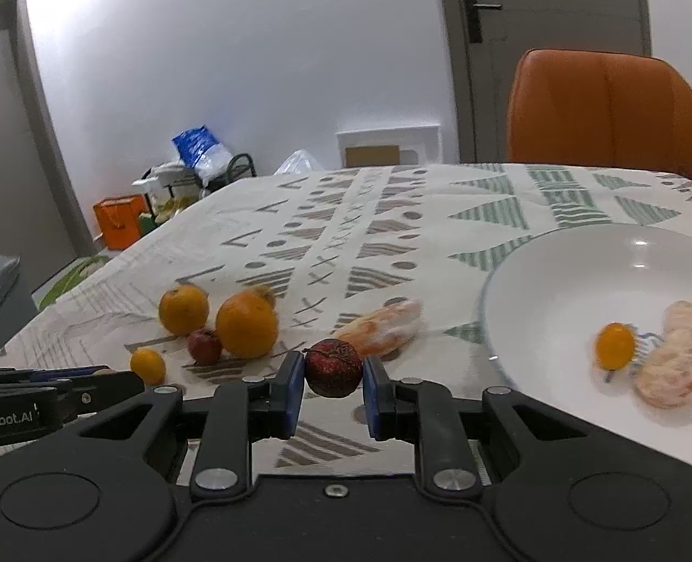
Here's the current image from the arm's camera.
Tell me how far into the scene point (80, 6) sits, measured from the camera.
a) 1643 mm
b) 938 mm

a

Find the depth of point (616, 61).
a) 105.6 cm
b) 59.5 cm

b

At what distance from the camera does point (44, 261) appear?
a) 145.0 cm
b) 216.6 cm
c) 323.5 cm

b

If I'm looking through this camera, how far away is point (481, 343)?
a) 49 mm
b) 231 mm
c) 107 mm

b

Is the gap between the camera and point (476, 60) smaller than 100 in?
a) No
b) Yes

b

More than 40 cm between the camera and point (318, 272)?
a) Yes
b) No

b

